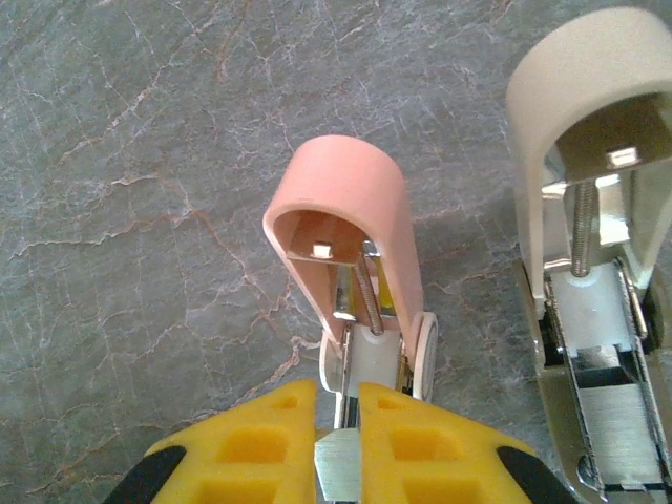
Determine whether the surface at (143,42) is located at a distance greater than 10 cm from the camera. yes
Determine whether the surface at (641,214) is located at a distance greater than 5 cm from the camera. yes
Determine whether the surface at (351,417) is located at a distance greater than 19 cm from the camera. no
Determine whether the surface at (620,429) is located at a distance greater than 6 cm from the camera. yes
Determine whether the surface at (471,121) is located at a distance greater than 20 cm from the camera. no
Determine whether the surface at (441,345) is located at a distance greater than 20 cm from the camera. no
